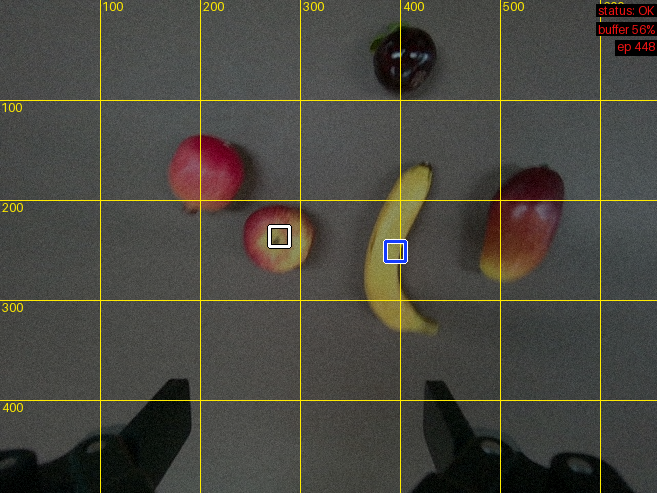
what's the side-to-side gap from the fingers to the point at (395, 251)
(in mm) Right by 77 mm
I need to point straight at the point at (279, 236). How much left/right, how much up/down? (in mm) Left by 44 mm, then up by 55 mm
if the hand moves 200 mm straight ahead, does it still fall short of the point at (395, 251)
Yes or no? Yes
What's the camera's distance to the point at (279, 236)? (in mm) Roughly 405 mm
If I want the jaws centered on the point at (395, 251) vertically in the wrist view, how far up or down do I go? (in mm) Up by 38 mm
